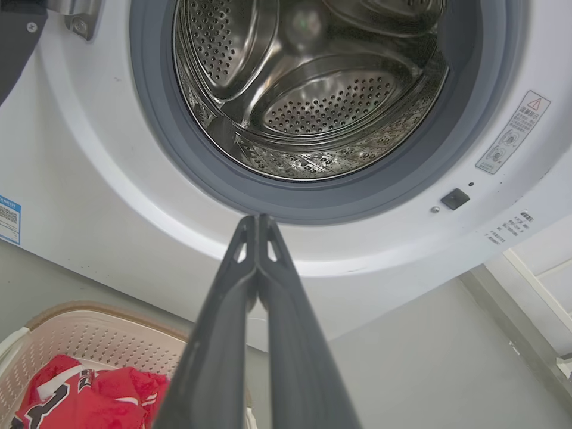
Give me the range from the camera to point column 78, row 119. Reply in plain English. Looks like 0.289 m.
Give me the range from the camera to point column 456, row 205. Reply in plain English. Looks like 0.342 m.
Give me the range from the camera to point column 454, row 138. Reply in plain English. Looks like 0.290 m.
